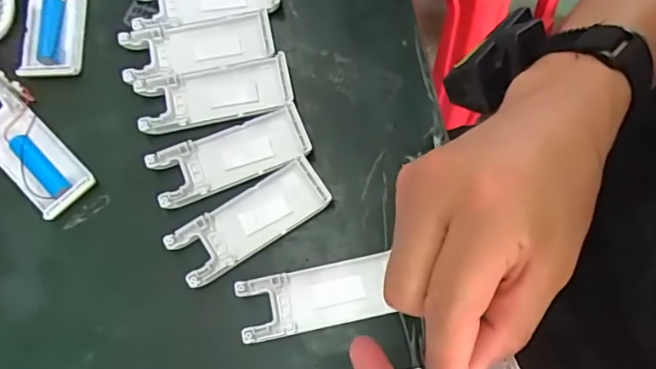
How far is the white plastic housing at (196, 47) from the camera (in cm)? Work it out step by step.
Edges: (122, 72), (273, 44)
Actual size: about 10.7 cm
Size in the image = sqrt((273 - 122)^2 + (72 - 44)^2) = 154 px
Focal length: about 540 px
Depth = focal length * actual size / size in the image = 540 * 10.7 / 154 = 37.5 cm
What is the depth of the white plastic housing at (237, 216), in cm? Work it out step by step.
Edges: (186, 281), (331, 195)
Actual size: about 11.0 cm
Size in the image = sqrt((331 - 186)^2 + (281 - 195)^2) = 169 px
Depth = focal length * actual size / size in the image = 540 * 11.0 / 169 = 35.1 cm
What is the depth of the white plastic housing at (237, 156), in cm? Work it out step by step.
Edges: (157, 198), (311, 143)
Actual size: about 11.0 cm
Size in the image = sqrt((311 - 157)^2 + (198 - 143)^2) = 164 px
Depth = focal length * actual size / size in the image = 540 * 11.0 / 164 = 36.2 cm
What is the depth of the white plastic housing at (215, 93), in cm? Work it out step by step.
Edges: (137, 119), (290, 80)
Actual size: about 10.7 cm
Size in the image = sqrt((290 - 137)^2 + (119 - 80)^2) = 158 px
Depth = focal length * actual size / size in the image = 540 * 10.7 / 158 = 36.6 cm
